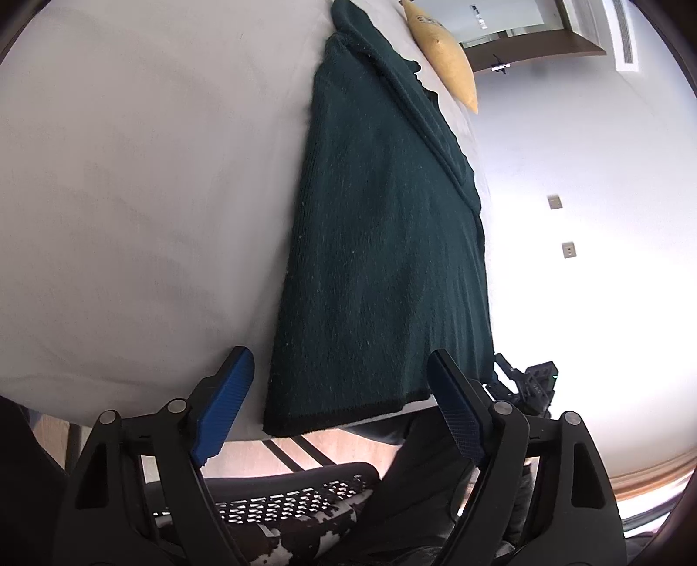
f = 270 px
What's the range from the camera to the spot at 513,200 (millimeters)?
1639 mm or so.
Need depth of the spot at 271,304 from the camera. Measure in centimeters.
About 12.6 cm from the camera.
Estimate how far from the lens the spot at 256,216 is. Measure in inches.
I'd say 4.9 in.
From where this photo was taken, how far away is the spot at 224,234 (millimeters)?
Maybe 109 mm.
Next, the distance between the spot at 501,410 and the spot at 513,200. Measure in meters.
About 2.098 m.
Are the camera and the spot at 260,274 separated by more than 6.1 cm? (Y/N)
Y.
